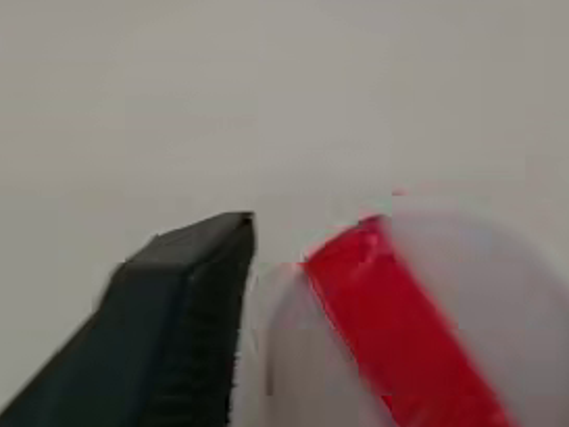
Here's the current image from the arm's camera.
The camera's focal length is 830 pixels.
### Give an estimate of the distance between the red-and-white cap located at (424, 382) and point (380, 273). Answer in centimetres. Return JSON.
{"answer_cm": 1.3}

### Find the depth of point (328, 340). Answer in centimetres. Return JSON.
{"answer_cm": 9.5}

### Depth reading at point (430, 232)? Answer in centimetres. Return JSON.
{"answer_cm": 10.0}

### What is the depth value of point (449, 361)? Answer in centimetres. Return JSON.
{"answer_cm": 8.9}

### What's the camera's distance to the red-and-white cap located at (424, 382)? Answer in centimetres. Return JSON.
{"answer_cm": 8.8}

